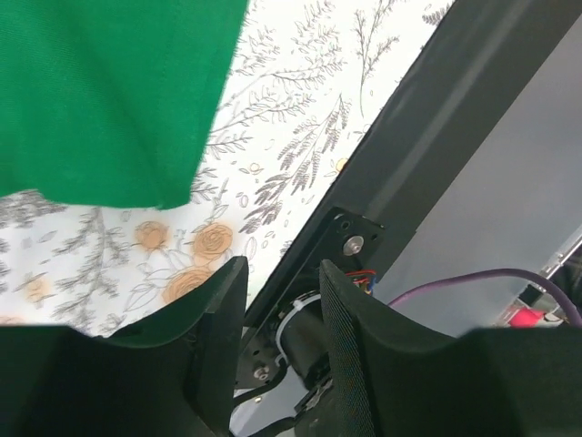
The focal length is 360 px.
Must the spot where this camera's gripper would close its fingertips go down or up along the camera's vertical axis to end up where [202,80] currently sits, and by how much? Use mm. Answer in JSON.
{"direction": "up", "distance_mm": 87}

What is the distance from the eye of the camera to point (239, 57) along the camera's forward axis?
18.0cm

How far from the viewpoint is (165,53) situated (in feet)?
0.523

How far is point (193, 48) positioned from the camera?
0.165 m

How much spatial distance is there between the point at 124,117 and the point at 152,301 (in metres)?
0.127

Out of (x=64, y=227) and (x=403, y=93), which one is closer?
(x=64, y=227)

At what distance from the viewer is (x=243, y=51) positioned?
0.179 m

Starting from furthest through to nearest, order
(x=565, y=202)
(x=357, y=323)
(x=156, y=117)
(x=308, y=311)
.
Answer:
(x=565, y=202) → (x=308, y=311) → (x=156, y=117) → (x=357, y=323)

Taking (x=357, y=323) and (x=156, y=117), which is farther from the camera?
(x=156, y=117)

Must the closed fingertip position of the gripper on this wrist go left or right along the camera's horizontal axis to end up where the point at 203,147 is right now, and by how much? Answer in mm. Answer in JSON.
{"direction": "left", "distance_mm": 43}

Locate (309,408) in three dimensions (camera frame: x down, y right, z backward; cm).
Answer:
(12.0, 1.7, -22.8)

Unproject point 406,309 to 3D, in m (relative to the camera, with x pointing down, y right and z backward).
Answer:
(0.103, 0.145, -0.417)

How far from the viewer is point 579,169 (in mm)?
437

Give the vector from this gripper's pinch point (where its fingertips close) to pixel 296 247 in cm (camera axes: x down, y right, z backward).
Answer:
(0.2, 1.1, -12.7)

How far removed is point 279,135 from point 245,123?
24mm

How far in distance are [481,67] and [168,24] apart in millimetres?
226

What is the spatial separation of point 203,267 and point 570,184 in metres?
0.472

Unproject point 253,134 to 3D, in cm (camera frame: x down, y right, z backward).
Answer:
(-5.0, -1.8, -20.6)

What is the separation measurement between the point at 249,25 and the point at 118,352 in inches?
6.79

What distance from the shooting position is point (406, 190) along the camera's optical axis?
0.300 metres

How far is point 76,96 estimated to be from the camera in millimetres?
151

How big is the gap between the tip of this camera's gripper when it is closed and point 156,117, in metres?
0.093

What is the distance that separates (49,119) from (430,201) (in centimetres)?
29.3

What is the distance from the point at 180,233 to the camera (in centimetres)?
22.0

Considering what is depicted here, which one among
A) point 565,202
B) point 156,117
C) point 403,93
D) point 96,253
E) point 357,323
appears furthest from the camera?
point 565,202

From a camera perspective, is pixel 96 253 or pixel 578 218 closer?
pixel 96 253

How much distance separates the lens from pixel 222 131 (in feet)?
0.645
